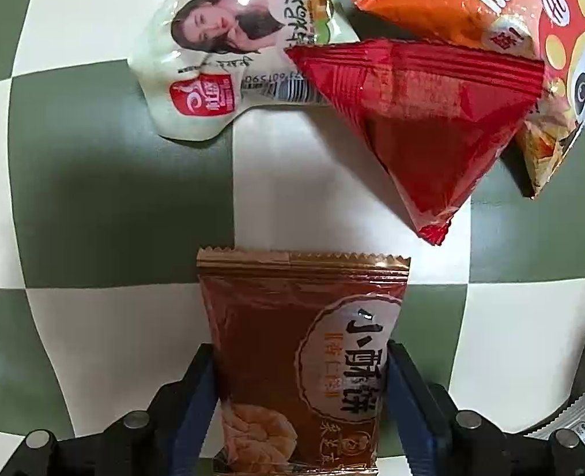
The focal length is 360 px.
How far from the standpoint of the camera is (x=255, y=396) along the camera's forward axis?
107 mm

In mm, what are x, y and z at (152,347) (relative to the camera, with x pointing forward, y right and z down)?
(103, -45, 34)

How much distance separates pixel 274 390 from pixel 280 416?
11 millimetres

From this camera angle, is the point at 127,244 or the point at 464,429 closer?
the point at 464,429

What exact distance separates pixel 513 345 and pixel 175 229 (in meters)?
0.12

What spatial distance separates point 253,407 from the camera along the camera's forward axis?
0.11 metres

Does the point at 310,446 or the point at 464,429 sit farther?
the point at 310,446

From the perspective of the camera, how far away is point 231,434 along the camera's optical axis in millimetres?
110

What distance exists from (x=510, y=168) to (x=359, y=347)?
0.07m

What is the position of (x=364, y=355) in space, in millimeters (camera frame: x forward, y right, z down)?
(101, 22, 36)

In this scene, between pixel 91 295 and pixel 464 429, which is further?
pixel 91 295

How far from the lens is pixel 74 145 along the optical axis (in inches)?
3.67

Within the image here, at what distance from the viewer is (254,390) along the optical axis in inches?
4.20

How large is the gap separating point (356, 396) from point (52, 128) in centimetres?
13.2

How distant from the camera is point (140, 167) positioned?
9.5 centimetres

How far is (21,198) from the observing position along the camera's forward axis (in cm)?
9.4

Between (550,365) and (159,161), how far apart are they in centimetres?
16.0

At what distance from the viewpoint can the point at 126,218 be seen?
0.10 meters

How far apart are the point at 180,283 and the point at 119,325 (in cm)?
2.6

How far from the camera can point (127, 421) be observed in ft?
0.25

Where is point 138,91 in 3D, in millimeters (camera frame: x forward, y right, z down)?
(93, -46, -44)
